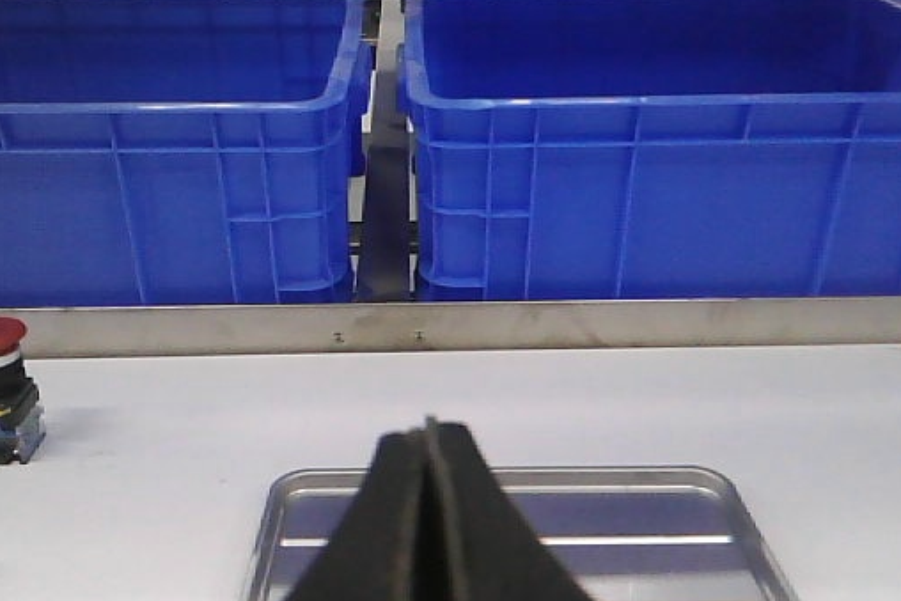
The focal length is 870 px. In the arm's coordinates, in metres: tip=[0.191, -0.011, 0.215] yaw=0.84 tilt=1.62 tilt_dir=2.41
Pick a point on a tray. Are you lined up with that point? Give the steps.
Tray: at (742, 539)
Spot straight below the gripper: below the picture
Gap right in the picture ≈ 0.150 m
Gap up in the picture ≈ 0.259 m
Picture right, in the arm's axes = (cos(yaw), sin(yaw)) = (cos(0.84), sin(0.84)) = (0.667, 0.745)
Picture up, in the arm's axes = (-sin(yaw), cos(yaw)) = (-0.745, 0.667)
Move = gap right * picture right + gap up * picture up = 0.150 * (0.667, 0.745) + 0.259 * (-0.745, 0.667) = (-0.093, 0.285) m
Goal = tip + move = (0.191, -0.011) + (-0.093, 0.285) = (0.098, 0.274) m
Length of the move = sqrt((-0.093)^2 + 0.285^2) = 0.300 m
Lined up (within 0.02 m)? 0.300 >= 0.02, so no
